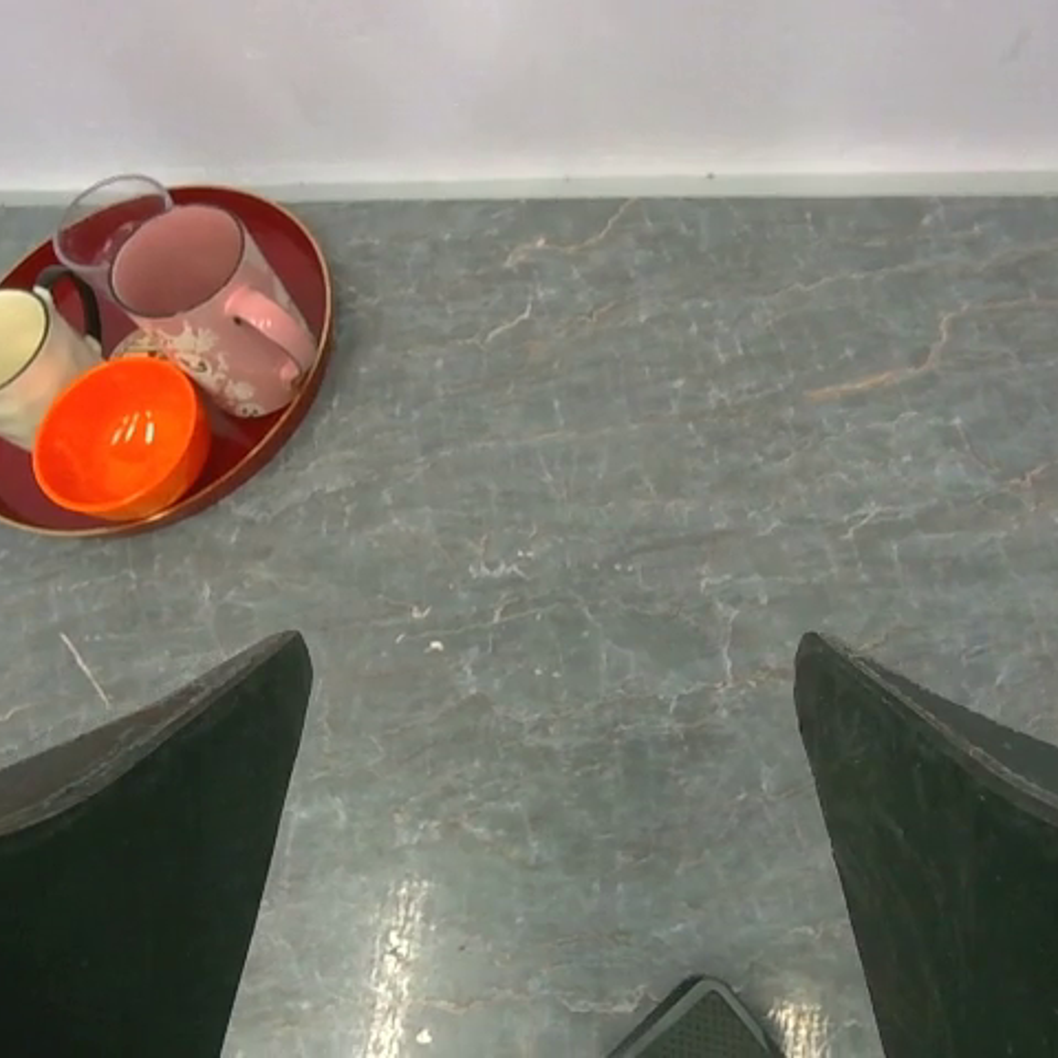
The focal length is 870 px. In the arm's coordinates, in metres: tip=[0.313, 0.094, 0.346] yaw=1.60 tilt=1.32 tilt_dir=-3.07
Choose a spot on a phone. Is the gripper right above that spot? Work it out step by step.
Phone: pixel (699, 1023)
Where the gripper would land: (666, 850)
Error right in the image ≈ 0.012 m
Error up in the image ≈ -0.078 m
Image right, in the arm's axes = (cos(yaw), sin(yaw)) = (cos(1.60), sin(1.60)) = (-0.029, 1.000)
Image up, in the arm's axes = (-sin(yaw), cos(yaw)) = (-1.000, -0.029)
Move = error right × image right + error up × image up = 0.012 × (-0.029, 1.000) + (-0.078) × (-1.000, -0.029) = (0.078, 0.014) m
Goal = tip + move = (0.313, 0.094) + (0.078, 0.014) = (0.391, 0.108) m
Distance to move = √(0.078² + 0.014²) = 0.079 m
Lined up (within 0.02 m)? 0.079 ≥ 0.02, so no
